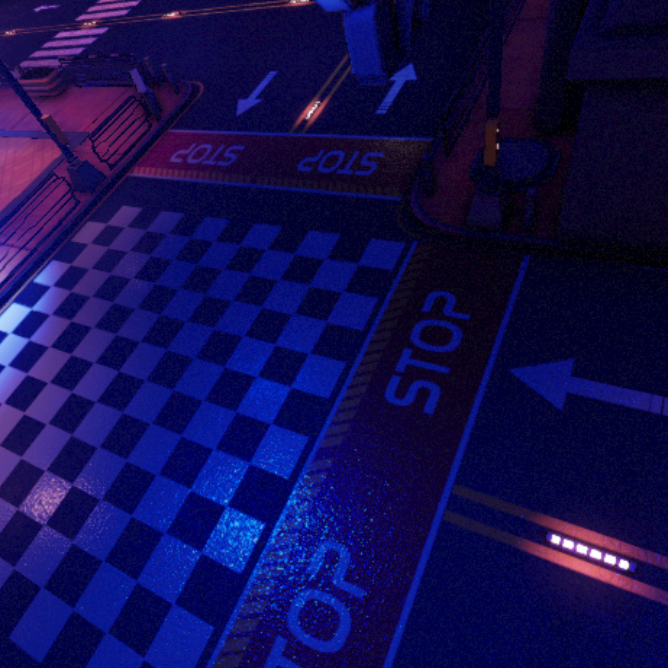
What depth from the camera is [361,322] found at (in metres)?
10.5

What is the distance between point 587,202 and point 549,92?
4046 millimetres

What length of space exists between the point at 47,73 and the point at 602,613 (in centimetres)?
2861

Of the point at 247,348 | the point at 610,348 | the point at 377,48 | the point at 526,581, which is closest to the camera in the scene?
the point at 377,48

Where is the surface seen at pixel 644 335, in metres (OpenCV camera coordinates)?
(5.76, 0.06, 8.69)

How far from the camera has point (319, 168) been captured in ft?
47.3

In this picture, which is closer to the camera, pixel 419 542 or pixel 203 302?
pixel 419 542

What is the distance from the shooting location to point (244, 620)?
7.29 meters

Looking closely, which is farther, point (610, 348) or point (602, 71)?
point (610, 348)

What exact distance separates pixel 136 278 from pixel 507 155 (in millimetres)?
10531

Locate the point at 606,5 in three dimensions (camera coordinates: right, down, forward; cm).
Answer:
(418, -500, 761)

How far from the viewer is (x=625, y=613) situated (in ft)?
20.4

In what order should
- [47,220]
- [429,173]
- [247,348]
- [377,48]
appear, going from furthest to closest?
[47,220] → [429,173] → [247,348] → [377,48]

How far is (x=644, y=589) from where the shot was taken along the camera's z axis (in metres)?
6.34

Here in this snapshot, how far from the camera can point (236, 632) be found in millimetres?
7205

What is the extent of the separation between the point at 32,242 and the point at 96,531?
10962mm

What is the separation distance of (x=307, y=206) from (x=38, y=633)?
1154 centimetres

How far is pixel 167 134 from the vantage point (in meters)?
18.2

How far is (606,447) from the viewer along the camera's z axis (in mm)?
7638

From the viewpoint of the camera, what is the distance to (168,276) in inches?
517

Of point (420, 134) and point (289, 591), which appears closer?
point (289, 591)

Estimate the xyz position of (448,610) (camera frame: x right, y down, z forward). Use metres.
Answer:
(1.74, 4.21, 6.72)

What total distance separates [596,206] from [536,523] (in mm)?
6181
